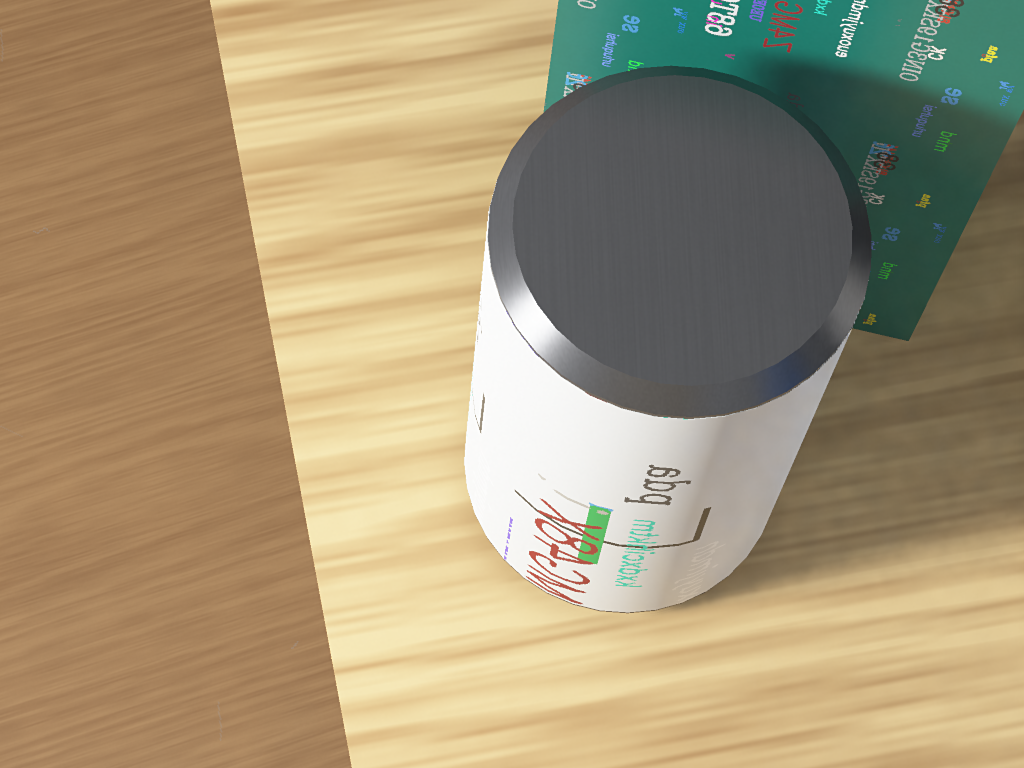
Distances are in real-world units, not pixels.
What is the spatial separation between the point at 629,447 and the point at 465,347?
0.392 feet

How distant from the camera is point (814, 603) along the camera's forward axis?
0.56m

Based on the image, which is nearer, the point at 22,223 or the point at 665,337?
the point at 665,337

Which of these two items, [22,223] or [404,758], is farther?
[22,223]

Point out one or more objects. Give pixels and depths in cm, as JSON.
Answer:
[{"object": "can", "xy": [656, 331], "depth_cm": 44.4}]

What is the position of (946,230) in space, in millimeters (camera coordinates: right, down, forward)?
(86, -30, 526)

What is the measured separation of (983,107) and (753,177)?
0.170ft

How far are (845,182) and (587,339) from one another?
54 millimetres

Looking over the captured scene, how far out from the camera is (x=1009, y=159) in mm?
596

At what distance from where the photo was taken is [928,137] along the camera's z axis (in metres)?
0.49

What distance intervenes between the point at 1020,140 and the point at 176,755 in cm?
71.6

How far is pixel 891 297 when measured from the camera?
0.56m

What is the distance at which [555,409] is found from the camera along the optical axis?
1.506ft

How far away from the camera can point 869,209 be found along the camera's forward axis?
0.53 metres

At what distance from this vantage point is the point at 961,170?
502 millimetres

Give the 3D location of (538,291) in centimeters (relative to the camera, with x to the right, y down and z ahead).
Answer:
(0.4, -1.5, 44.5)

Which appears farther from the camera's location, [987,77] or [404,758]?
[404,758]

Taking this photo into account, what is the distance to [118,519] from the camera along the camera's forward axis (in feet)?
4.14
